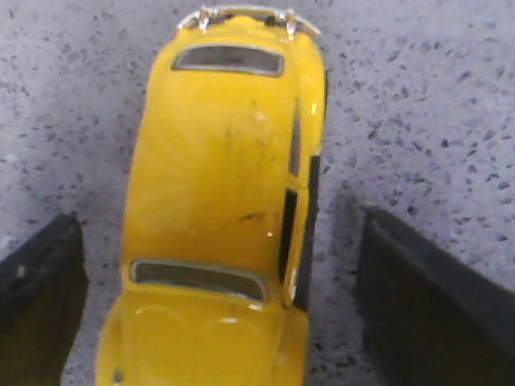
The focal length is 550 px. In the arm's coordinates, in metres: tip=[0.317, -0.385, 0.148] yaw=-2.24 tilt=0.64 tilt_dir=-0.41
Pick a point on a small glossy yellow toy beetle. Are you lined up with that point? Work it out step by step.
Small glossy yellow toy beetle: pixel (207, 327)
Spot straight below the gripper: (214, 278)
Gap right in the picture ~ -0.002 m
Gap up in the picture ~ -0.010 m
Picture right, in the arm's axes = (cos(yaw), sin(yaw)) = (cos(-2.24), sin(-2.24)) = (-0.620, -0.784)
Picture up, in the arm's axes = (-sin(yaw), cos(yaw)) = (0.784, -0.620)
Move = gap right * picture right + gap up * picture up = -0.002 * (-0.620, -0.784) + (-0.010) * (0.784, -0.620) = (-0.007, 0.008) m
New position = tip + move = (0.317, -0.385) + (-0.007, 0.008) = (0.310, -0.377) m
Distance to move = sqrt((-0.007)**2 + 0.008**2) = 0.011 m
Lined up (within 0.02 m)? 0.011 < 0.02, so yes
